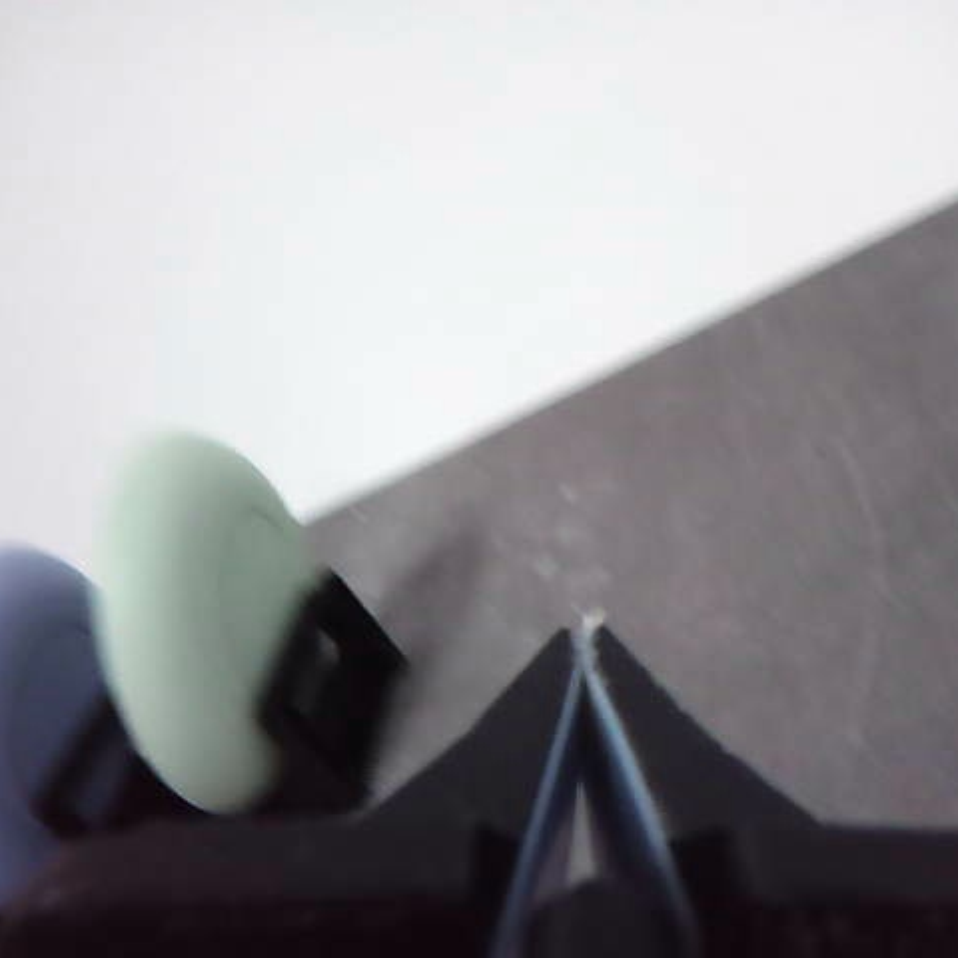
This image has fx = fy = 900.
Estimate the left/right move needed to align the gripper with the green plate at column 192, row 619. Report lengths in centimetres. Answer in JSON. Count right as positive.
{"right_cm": -17.9}
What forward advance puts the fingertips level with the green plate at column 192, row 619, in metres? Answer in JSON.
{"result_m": 0.245}
